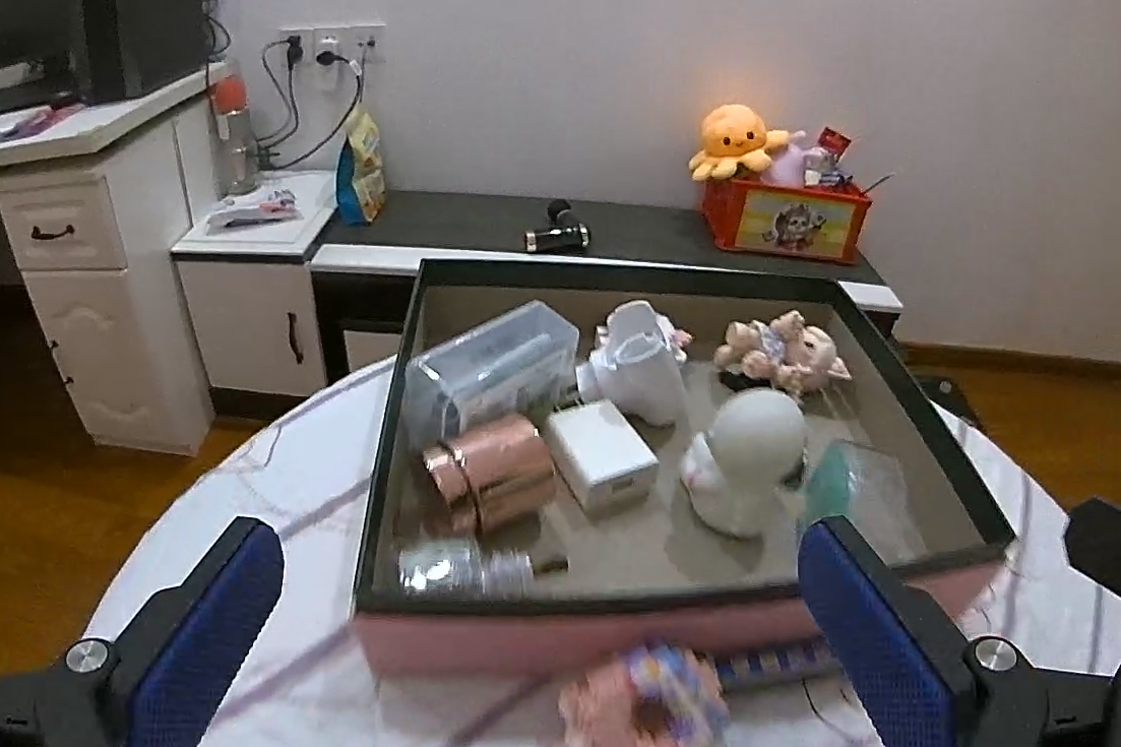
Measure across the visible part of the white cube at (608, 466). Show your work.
True span: about 5.4 cm
Opposite edges: (573, 409), (630, 500)
Apparent span = sqrt((630 - 573)^2 + (500 - 409)^2) = 107 px
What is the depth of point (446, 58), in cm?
124.6
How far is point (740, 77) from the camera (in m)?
1.252
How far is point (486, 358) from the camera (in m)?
0.295
